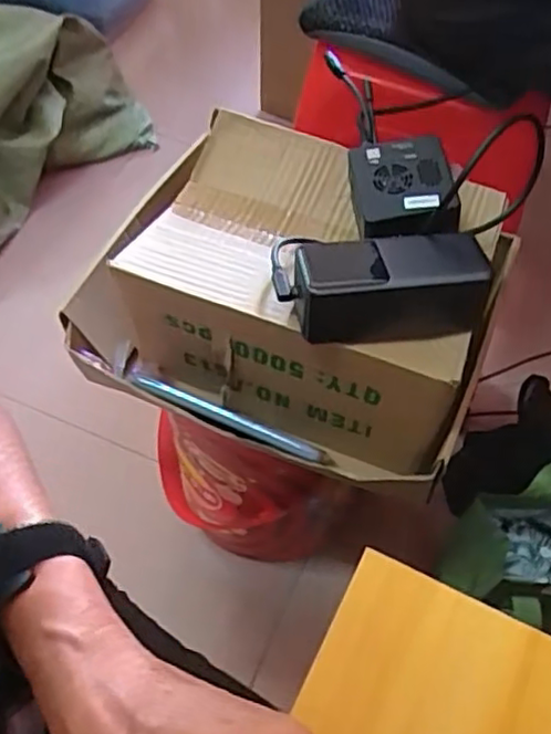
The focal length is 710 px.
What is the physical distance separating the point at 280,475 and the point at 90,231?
63.9 centimetres

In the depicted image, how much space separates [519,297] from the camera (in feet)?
3.644

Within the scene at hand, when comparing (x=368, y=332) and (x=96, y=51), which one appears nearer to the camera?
(x=368, y=332)

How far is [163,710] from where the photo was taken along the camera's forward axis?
22.6 centimetres

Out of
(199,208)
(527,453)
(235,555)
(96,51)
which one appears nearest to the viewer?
(199,208)

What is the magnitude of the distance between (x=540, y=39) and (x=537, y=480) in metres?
0.401

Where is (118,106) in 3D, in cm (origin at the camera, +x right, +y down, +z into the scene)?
(-26.2, -44.2, 122.7)

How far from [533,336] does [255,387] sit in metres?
0.688

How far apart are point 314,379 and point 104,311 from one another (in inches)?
7.36

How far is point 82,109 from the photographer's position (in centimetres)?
120.0

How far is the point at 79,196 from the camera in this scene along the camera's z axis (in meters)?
1.200

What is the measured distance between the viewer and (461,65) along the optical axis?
27.75 inches

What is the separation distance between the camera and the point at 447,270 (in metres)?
0.455

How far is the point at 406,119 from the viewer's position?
66.2 centimetres

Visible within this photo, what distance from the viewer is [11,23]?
1126mm

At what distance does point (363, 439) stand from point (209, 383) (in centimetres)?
13.8

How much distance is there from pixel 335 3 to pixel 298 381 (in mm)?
403

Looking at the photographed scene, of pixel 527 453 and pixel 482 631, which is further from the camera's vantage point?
pixel 527 453

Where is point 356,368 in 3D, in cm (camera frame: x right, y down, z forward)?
(5.8, 0.1, 48.9)

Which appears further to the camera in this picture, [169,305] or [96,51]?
[96,51]

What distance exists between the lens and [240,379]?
568mm

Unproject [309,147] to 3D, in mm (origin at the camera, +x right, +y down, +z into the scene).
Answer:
(29, -180, 578)

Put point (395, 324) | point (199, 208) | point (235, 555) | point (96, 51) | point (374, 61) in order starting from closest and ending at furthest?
point (395, 324)
point (199, 208)
point (374, 61)
point (235, 555)
point (96, 51)
